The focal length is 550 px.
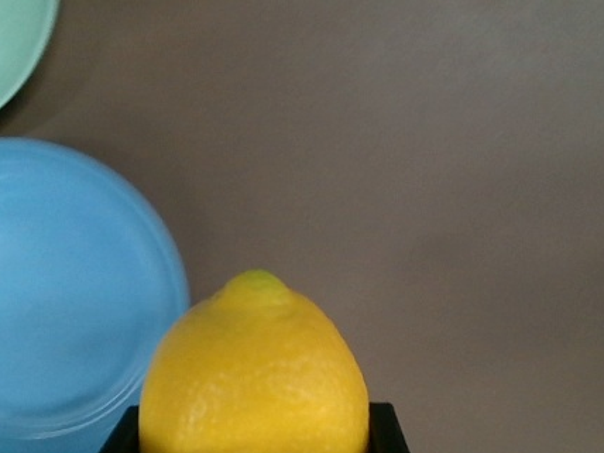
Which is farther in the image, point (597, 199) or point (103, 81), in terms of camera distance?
point (597, 199)

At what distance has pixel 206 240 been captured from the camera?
32.8cm

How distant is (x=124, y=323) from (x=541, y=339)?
25.7cm

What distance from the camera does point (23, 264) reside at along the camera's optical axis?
12.30 inches

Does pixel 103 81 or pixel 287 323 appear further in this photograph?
pixel 103 81

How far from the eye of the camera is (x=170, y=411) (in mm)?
129

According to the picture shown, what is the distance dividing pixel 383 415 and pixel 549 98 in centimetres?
26.0

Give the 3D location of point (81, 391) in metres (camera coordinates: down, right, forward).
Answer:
(0.099, -0.132, 0.323)

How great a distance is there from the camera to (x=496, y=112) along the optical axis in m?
0.331

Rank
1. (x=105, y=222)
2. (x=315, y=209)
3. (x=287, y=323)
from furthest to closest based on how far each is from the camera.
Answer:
(x=315, y=209) → (x=105, y=222) → (x=287, y=323)

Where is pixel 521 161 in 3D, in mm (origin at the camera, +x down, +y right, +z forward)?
(-40, 134, 335)

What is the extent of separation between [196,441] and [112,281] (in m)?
0.209

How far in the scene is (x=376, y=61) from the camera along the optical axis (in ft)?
1.065

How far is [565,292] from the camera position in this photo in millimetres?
344

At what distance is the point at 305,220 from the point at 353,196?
0.032 m

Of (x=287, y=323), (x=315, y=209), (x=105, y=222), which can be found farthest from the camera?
(x=315, y=209)

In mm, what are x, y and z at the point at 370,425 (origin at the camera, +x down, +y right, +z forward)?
(51, 18, 140)

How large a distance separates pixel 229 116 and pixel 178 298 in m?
0.110

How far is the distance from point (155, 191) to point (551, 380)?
0.275 m

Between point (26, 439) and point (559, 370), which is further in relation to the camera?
point (559, 370)

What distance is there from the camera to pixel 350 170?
330 millimetres

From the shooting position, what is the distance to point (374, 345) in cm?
34.0

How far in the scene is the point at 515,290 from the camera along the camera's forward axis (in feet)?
1.122
